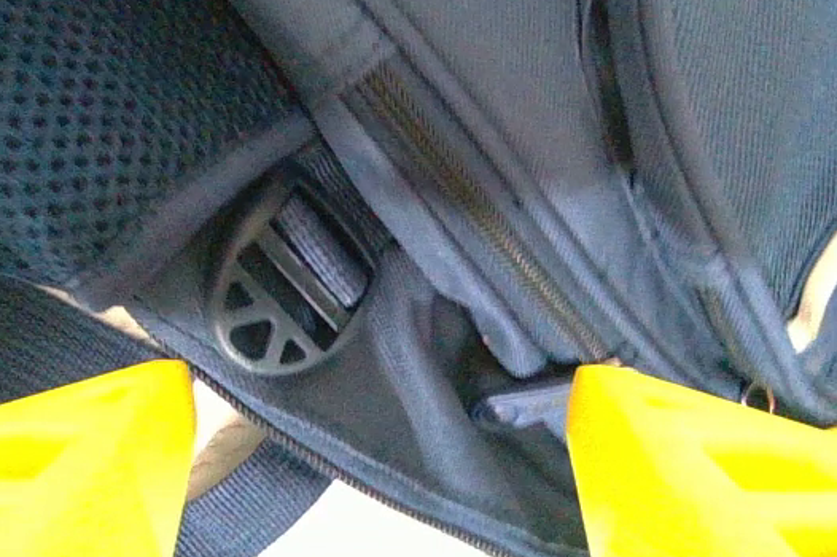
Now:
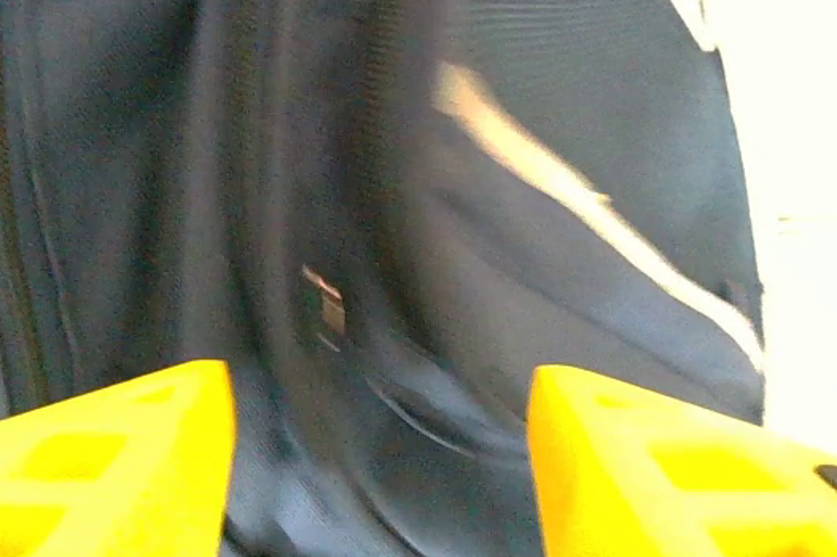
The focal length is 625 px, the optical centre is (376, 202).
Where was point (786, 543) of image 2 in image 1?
on the gripper
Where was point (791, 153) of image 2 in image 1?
out of view
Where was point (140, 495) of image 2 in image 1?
on the gripper
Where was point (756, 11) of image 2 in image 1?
out of view
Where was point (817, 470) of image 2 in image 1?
on the gripper
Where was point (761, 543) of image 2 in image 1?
on the gripper
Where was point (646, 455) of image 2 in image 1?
on the gripper
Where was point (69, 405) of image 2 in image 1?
on the gripper
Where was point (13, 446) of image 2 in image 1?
on the gripper
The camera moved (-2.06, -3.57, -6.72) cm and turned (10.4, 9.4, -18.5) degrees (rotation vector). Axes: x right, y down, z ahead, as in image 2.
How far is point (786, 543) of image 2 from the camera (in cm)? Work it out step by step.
Match in image 1: it moves with the camera, so can't triangulate
Depth by eye ≈ 5.9 cm
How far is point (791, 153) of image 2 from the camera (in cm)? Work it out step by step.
Match in image 1: out of view, so can't triangulate
Depth by eye ≈ 70.0 cm
